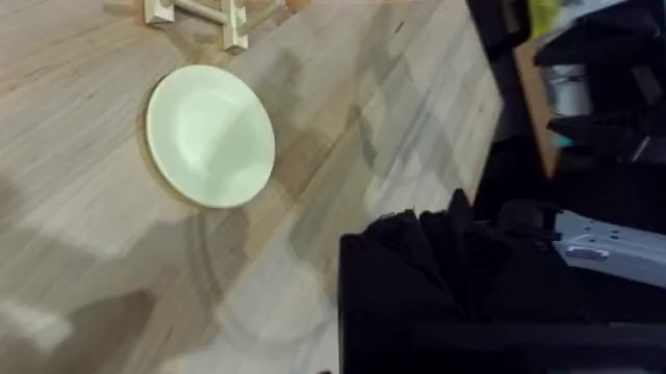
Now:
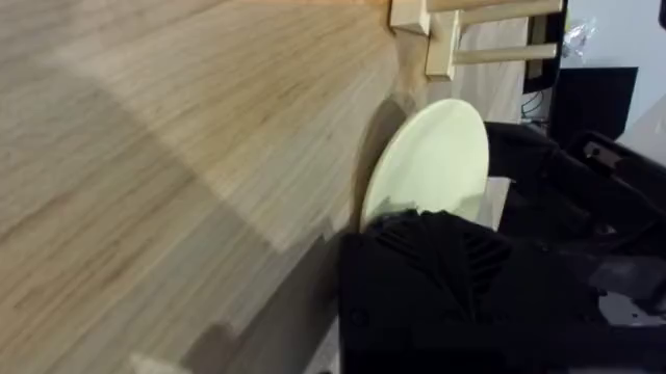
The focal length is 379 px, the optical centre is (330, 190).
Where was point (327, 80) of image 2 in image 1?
[75, 64]
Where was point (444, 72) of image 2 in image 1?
[232, 44]
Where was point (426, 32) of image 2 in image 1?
[170, 20]
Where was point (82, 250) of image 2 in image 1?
out of view
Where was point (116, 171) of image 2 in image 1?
out of view
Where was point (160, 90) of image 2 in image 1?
out of view
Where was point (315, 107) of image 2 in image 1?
[67, 80]
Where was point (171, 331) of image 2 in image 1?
out of view
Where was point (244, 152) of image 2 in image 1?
out of view
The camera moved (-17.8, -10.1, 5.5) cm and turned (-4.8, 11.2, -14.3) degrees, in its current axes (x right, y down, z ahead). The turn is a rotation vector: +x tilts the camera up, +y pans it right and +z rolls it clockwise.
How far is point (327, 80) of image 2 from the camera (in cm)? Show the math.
In image 1: (75, 64)
Lens distortion: small
Without the rotation = (75, 64) rotated by (4.8, -11.2, 14.3) degrees = (-10, -81)
Disparity in x = -10 - 327 = -337 px
Pixels from centre = -10 - 330 = -340 px
Depth = (focal length * move right - pixels from centre * move ahead) / disparity = (379 * (-17.8) - (-340) * 5.5) / (-337) = (-6746.2 - (-1870)) / (-337) = -4876.2 / (-337) = 14.5 cm
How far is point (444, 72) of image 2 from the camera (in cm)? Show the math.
In image 1: (232, 44)
Lens distortion: small
Without the rotation = (232, 44) rotated by (4.8, -11.2, 14.3) degrees = (192, -37)
Disparity in x = 192 - 444 = -252 px
Pixels from centre = 192 - 330 = -138 px
Depth = (focal length * move right - pixels from centre * move ahead) / disparity = (379 * (-17.8) - (-138) * 5.5) / (-252) = (-6746.2 - (-759)) / (-252) = -5987.2 / (-252) = 23.8 cm
